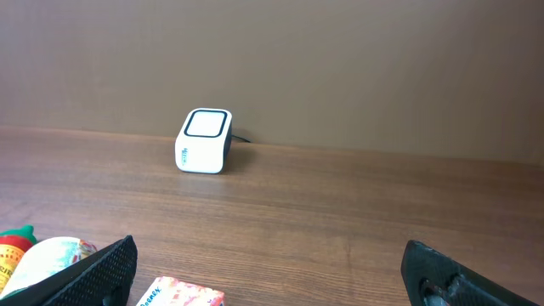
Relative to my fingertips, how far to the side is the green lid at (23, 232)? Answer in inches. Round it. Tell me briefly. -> About 11 inches left.
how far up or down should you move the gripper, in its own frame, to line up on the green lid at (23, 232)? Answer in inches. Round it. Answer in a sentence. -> Move the gripper 5 inches down.
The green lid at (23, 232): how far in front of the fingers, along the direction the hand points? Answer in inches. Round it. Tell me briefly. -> 7 inches more.
